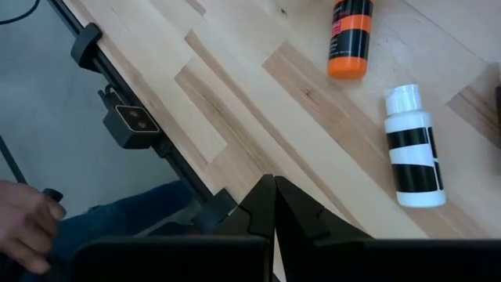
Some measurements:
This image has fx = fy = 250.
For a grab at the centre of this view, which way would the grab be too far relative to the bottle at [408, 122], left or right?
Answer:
Left
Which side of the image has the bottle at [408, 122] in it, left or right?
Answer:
Right
